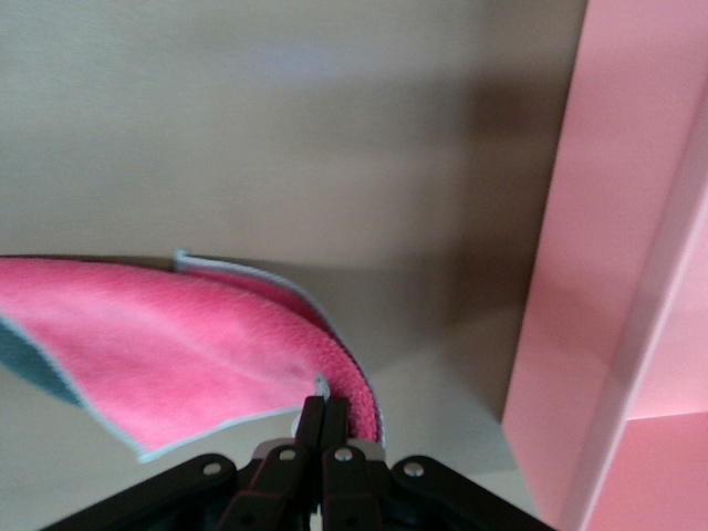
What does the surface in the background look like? It is a plain, smooth, greyish-beige surface with soft shadows on it.
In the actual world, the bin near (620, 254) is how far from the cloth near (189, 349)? 8.5 inches.
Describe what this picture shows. A black robot gripper is at the edge of a fuzzy pink cloth with a light blue border and a teal underside, with a pink box-like object on the right and a plain greyish-beige surface behind.
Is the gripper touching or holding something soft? Yes, the tip of the gripper is at the edge of a fuzzy cloth.
